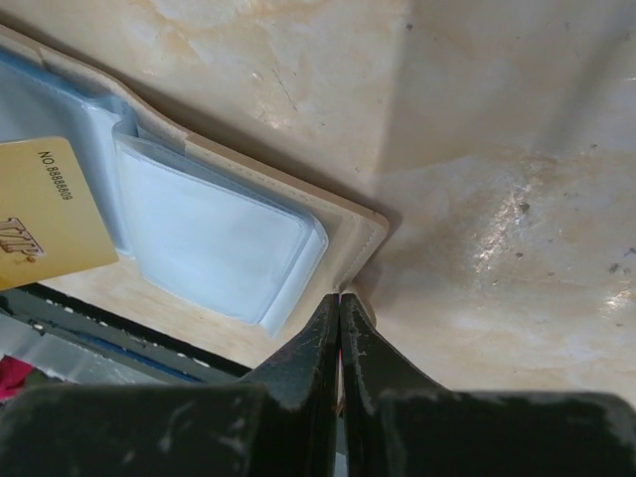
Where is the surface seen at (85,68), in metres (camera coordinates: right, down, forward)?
(-0.059, -0.043, 0.114)

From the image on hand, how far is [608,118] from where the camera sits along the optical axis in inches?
2.86

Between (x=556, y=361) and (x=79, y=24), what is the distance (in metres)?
0.174

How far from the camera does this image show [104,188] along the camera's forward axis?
0.149m

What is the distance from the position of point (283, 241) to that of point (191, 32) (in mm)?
59

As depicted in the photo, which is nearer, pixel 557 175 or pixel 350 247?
pixel 557 175

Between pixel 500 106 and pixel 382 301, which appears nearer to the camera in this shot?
pixel 500 106

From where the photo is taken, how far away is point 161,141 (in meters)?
0.120

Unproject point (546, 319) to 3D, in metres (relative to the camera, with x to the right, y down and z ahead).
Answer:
(0.070, 0.025, 0.127)

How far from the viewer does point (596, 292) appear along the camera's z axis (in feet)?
0.355

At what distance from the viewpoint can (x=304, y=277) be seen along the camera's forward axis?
0.467 feet

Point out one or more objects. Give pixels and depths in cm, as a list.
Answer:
- yellow credit card (19,213): 14.3 cm

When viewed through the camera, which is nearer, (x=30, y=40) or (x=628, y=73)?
(x=628, y=73)

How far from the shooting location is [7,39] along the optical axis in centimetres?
11.5

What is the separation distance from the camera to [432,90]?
83mm

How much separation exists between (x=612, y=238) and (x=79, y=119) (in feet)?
0.464

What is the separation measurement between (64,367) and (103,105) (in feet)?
2.317

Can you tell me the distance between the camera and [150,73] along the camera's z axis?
111 mm
